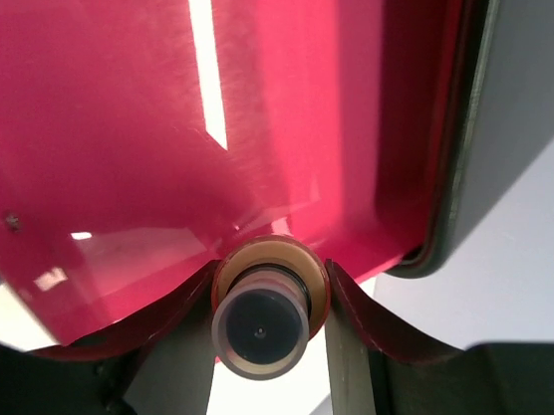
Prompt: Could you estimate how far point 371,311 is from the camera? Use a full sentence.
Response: From the look of it, point 371,311 is 3 in from the camera.

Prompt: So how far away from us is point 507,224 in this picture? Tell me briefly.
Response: Along the camera's viewing axis, point 507,224 is 16 in out.

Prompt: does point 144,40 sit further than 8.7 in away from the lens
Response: No

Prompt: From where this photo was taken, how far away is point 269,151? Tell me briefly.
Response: From the lens, point 269,151 is about 6 in away.

